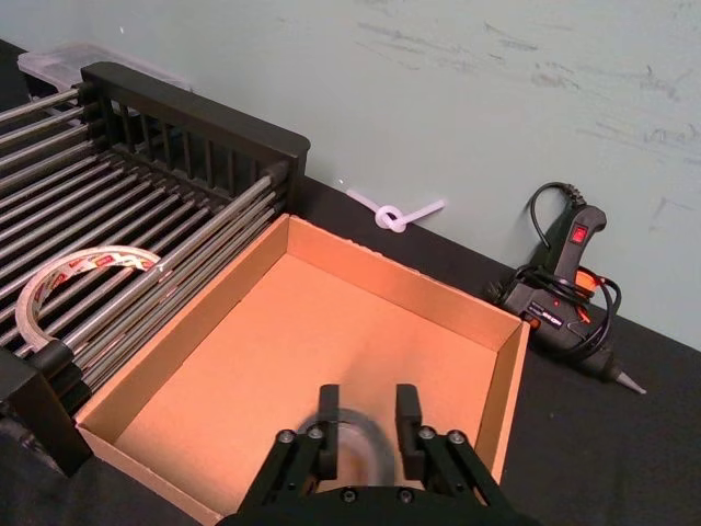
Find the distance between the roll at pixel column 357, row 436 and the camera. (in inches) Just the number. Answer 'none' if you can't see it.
10.2
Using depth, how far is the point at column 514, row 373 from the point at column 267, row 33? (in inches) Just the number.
13.6
